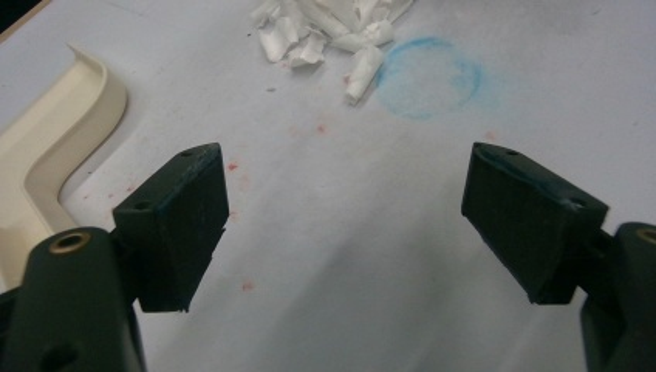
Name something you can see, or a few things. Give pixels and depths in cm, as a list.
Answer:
- scraps [325, 30]: 17.4 cm

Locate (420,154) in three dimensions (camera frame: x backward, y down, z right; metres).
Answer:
(-0.133, -0.012, 0.037)

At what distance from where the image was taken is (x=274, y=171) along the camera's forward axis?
0.149 meters

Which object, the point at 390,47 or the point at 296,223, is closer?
the point at 296,223

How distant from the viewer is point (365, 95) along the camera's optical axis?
0.511 ft

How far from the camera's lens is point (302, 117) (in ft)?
0.526

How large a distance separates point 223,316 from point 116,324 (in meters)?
0.079

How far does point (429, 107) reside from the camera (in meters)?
0.142

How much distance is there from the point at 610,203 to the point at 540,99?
4.6 cm

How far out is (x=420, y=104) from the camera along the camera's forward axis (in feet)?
0.474

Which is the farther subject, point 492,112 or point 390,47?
point 390,47

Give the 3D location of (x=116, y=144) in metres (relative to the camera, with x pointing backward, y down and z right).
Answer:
(-0.191, -0.023, -0.121)

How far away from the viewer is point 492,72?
0.142 metres

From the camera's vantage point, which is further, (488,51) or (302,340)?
(488,51)

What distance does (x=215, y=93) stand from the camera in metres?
0.188

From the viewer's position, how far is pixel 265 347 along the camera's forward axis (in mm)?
114

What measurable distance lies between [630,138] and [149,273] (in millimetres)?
151

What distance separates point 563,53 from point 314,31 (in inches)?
4.55
